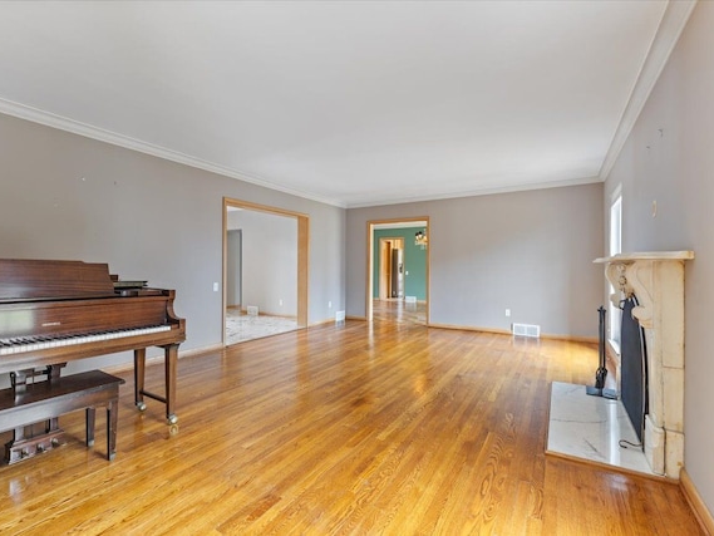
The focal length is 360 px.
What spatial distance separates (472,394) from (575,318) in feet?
11.3

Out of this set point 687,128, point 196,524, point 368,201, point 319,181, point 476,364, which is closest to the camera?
point 196,524

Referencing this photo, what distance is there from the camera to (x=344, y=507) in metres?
1.78

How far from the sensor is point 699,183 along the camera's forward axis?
1811mm

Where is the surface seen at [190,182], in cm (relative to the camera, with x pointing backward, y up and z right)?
(-466, 114, -223)

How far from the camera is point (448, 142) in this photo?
13.2 ft

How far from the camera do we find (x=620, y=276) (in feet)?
8.14

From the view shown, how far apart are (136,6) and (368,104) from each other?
69.3 inches

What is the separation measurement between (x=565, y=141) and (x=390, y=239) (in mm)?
7490

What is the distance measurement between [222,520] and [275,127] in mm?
3228

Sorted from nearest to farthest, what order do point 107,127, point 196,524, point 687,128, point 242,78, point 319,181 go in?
point 196,524
point 687,128
point 242,78
point 107,127
point 319,181

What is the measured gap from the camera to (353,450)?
2.35 metres

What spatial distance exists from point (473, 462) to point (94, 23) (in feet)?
11.4

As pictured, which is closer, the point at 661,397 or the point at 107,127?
the point at 661,397

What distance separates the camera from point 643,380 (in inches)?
93.8

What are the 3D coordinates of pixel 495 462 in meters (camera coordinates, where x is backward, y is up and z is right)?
(-2.23, -1.20, 0.85)

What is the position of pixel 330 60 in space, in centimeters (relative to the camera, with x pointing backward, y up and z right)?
(-241, 141, -18)

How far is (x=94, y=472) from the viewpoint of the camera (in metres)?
2.02

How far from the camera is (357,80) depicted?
268 cm

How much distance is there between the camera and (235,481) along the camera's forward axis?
6.47ft

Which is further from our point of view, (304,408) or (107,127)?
(107,127)

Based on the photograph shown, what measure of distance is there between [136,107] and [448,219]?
5272mm

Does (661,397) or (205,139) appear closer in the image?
(661,397)
